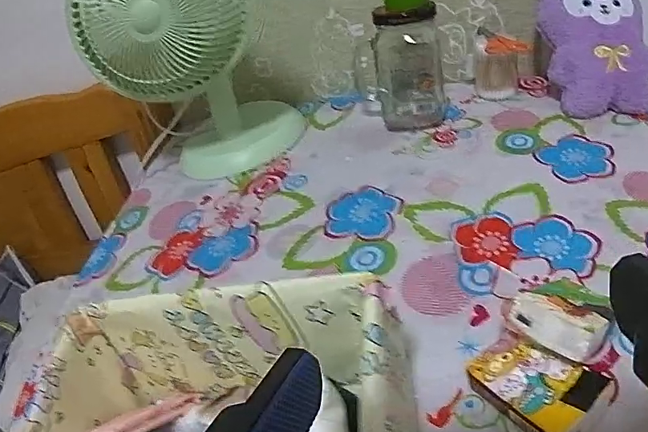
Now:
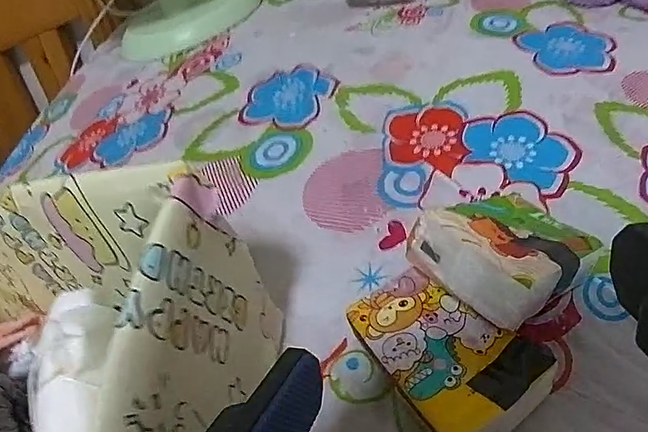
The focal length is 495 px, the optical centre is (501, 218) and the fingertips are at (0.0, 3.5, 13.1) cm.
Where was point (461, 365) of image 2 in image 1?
[552, 389]
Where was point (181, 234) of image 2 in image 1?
[382, 319]
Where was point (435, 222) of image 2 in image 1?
[527, 300]
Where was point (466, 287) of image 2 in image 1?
[551, 339]
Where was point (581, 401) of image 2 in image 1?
[629, 409]
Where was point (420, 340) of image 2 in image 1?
[522, 377]
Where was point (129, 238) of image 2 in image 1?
[315, 327]
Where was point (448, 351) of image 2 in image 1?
[542, 382]
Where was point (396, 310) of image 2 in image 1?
[501, 361]
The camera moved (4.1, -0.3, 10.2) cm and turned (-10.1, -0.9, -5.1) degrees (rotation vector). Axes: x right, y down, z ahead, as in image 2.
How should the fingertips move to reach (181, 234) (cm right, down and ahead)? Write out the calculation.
Same point in image 1: (382, 319)
Lens distortion: too large to triangulate
Depth ≈ 12.3 cm
Right of the camera ≈ -9.4 cm
Down from the camera ≈ 0.5 cm
Offset = (right, down, depth) − fingertips = (-9.4, 0.5, 12.3) − (0.0, 3.5, 13.1) = (-9.4, -3.0, -0.8) cm
Is that point where the fingertips would close? no
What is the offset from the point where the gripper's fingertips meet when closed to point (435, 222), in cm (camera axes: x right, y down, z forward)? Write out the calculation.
Same point in image 1: (527, 300)
Lens distortion: small
Corrected for the turn = (527, 300) rotated by (10.1, 0.9, 5.1) degrees = (531, 214)
Disparity in x = 531 − 435 = 96 px
Pixels from centre = 531 − 501 = 30 px
Depth = (focal length × move right − pixels from centre × move ahead) / disparity = (495 × 4.1 − 30 × 10.2) / 96 = (2029.5 − 306) / 96 = 1723.5 / 96 = 18.0 cm
Right of the camera = (x − centre x) × depth / focal length = (435 − 501) × 18.0 / 495 = -2.4 cm
Down from the camera = (y − centre y) × depth / focal length = (222 − 218) × 18.0 / 495 = 0.1 cm
Offset = (right, down, depth) − fingertips = (-2.4, 0.1, 18.0) − (0.0, 3.5, 13.1) = (-2.4, -3.4, 4.9) cm
Is that point where the fingertips would close? no
